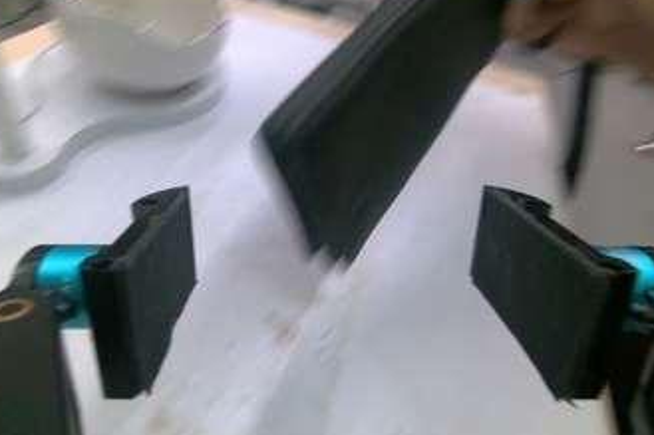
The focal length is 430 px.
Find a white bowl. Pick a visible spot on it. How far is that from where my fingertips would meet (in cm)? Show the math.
Where the fingertips would meet: at (333, 239), depth ≈ 11.4 cm
White bowl: at (160, 42), depth ≈ 31.1 cm
Forward = object depth - fingertip depth = 31.1 - 11.4 = 19.7 cm
Right of the fingertips ≈ -10.8 cm
Down from the fingertips ≈ -12.9 cm
Distance = √(forward² + right² + down²) = √(19.7² + (-10.8)² + (-12.9)²) = 25.9 cm
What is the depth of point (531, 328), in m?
0.088
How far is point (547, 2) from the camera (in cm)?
29.5
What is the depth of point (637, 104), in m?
2.091
